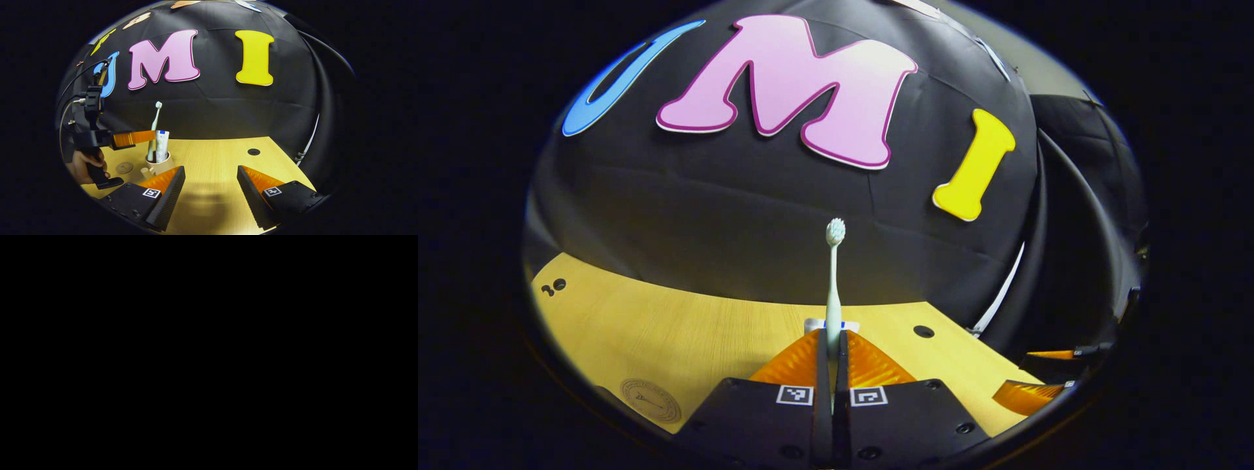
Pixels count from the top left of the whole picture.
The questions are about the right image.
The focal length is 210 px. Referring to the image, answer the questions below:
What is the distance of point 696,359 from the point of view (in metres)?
0.188

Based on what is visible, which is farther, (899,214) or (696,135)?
(899,214)

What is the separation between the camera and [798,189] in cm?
28.6

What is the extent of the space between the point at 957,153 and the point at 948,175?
0.060 metres

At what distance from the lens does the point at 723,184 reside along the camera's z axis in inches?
9.77

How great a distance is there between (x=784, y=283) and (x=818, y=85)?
367 millimetres

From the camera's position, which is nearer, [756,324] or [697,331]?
[697,331]

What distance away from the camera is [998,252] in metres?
0.534

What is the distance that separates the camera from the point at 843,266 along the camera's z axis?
0.375m

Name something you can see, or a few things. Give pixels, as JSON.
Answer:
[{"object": "slim toothbrush", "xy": [834, 282]}]

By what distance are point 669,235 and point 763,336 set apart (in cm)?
23.7

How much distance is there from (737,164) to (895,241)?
30.6cm

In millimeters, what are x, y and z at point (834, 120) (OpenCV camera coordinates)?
(-1, -186, 244)

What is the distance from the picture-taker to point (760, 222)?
11.57 inches

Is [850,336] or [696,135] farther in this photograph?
[696,135]

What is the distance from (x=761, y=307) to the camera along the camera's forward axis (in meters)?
0.359

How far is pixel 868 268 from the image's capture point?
39.4 centimetres

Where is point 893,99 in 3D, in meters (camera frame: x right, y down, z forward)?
(0.093, -0.251, 0.252)
